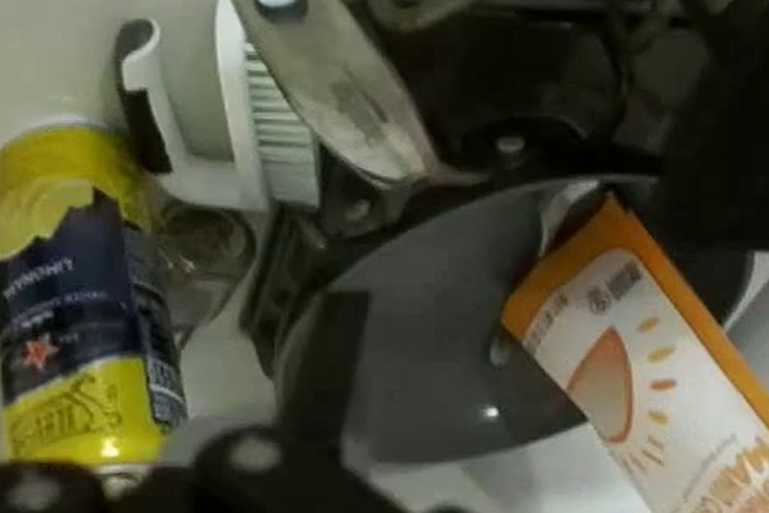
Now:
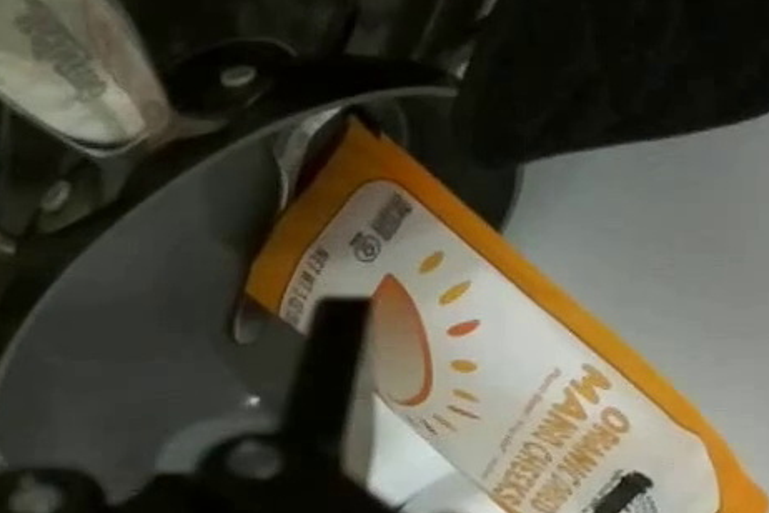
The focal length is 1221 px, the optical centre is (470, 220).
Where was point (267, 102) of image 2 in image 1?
[528, 167]
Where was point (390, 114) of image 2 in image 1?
[640, 196]
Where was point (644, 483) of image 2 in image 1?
out of view
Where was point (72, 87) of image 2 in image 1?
[363, 135]
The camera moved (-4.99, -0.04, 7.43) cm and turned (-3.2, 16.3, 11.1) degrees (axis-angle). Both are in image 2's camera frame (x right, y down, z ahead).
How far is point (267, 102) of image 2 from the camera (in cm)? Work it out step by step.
Match in image 1: (528, 167)
Lens distortion: small
Without the rotation = (528, 167) rotated by (3.2, -16.3, -11.1) degrees = (158, 120)
Parallax in x = 158 − 267 = -109 px
Pixels from centre = 158 − 470 = -312 px
Depth = (focal length × move right − pixels from centre × move ahead) ÷ parallax = (1221 × (-4.99) − (-312) × 7.43) ÷ (-109) = (-6092.79 − (-2318.16)) ÷ (-109) = -3774.63 ÷ (-109) = 34.6 cm
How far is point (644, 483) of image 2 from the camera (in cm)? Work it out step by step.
Match in image 1: out of view, so can't triangulate
Depth by eye ≈ 38.2 cm
